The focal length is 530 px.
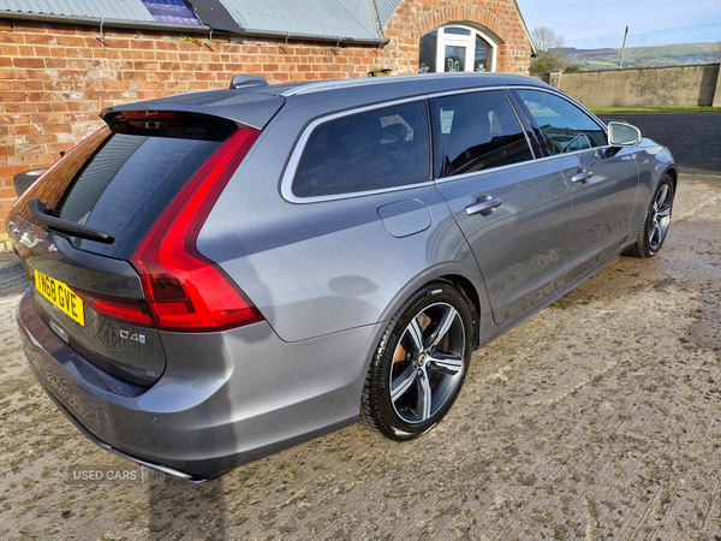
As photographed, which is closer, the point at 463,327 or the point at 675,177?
the point at 463,327

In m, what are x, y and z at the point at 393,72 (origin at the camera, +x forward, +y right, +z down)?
(9.06, 0.56, -3.37)

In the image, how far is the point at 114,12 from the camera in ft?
20.0

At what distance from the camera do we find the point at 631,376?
3012 millimetres

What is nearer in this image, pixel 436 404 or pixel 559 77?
pixel 436 404

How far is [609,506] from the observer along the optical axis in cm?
212

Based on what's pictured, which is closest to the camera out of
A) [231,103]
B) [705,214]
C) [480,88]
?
[231,103]

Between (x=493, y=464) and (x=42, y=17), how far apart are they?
20.0 feet

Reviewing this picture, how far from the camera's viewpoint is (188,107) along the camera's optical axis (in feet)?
7.02

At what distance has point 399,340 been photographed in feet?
7.53

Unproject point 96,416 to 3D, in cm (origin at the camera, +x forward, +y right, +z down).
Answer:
(197, -98, 54)

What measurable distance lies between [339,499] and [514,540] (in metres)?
0.71

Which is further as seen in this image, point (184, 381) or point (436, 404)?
point (436, 404)

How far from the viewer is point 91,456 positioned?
2.56 metres

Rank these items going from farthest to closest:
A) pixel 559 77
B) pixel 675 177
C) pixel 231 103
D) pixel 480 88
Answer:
pixel 559 77, pixel 675 177, pixel 480 88, pixel 231 103

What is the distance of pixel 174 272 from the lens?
1729 mm

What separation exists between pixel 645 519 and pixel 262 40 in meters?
7.24

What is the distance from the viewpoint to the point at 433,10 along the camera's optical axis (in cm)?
966

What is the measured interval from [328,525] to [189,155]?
5.05 feet

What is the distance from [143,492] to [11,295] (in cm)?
320

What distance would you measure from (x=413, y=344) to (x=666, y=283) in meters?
2.94

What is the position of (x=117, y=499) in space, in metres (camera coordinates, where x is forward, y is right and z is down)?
(2.29, -1.05, 0.99)

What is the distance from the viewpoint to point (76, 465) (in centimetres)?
250
